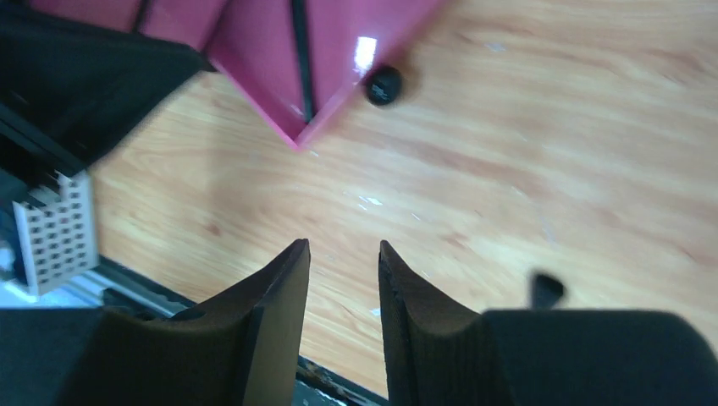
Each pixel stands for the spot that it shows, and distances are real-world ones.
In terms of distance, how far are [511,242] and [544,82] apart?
0.398 feet

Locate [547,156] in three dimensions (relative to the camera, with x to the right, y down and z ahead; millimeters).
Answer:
(138, -33, 261)

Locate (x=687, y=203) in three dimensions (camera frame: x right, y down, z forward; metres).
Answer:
(0.219, 0.001, 0.238)

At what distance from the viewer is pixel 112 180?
456mm

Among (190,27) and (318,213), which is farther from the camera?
(318,213)

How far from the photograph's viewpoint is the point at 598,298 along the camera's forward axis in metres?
0.276

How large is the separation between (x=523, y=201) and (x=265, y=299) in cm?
24.3

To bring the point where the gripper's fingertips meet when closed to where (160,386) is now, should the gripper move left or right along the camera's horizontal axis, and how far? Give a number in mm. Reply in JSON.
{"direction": "left", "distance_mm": 18}

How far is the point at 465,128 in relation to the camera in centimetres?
27.7

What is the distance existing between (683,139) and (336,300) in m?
0.305

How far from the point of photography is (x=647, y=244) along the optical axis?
0.253 metres

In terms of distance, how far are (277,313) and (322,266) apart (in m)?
0.282

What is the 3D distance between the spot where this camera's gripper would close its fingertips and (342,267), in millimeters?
214

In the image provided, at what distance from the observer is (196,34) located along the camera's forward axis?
28.9 cm

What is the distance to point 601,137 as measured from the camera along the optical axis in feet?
0.804

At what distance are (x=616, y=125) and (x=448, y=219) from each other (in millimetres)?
133

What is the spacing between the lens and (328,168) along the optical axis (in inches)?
13.10

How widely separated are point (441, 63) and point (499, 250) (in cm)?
15.4

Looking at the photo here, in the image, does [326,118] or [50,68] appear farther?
[326,118]

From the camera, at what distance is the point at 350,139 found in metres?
0.316

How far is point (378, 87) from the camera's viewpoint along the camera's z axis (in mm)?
259

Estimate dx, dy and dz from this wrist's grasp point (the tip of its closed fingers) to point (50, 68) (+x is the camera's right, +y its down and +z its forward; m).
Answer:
(-0.125, -0.077, 0.005)

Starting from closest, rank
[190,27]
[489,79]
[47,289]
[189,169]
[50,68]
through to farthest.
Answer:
1. [50,68]
2. [489,79]
3. [190,27]
4. [189,169]
5. [47,289]

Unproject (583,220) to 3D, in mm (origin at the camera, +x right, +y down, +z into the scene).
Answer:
(167, 14, 264)

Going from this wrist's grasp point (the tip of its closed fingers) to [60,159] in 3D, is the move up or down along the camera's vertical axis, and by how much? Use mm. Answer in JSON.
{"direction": "up", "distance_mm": 39}

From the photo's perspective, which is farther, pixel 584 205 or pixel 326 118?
pixel 326 118

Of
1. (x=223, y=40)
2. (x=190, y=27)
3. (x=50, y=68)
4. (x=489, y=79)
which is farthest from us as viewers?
(x=223, y=40)
